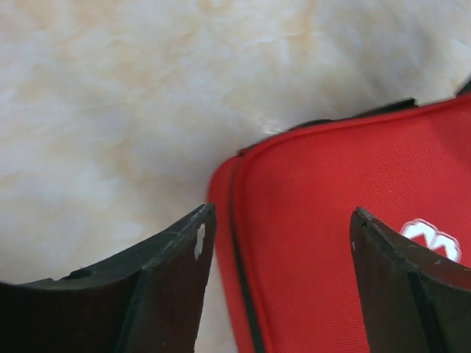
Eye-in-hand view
The red fabric located at (421, 163) within 29 centimeters of the fingers' ends? Yes
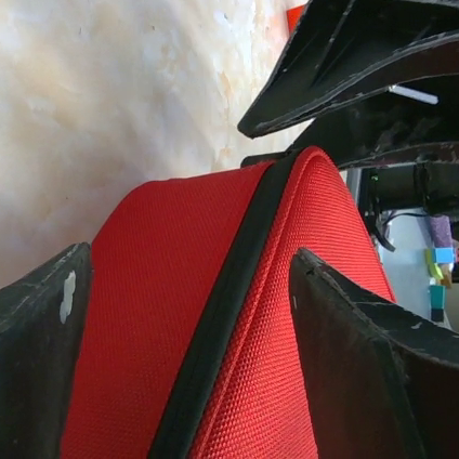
The red fabric located at (257, 425) within 9 centimeters of the fingers' ends? Yes
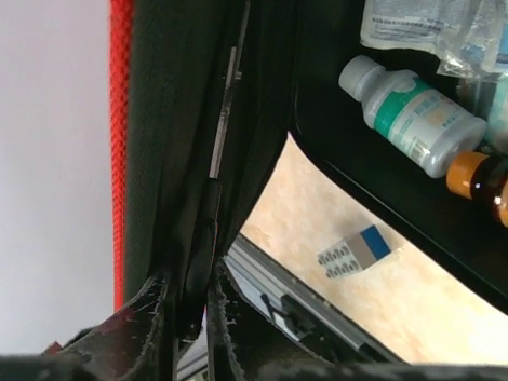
The white bottle located at (412, 116) within 16 centimeters of the fingers' ends? No
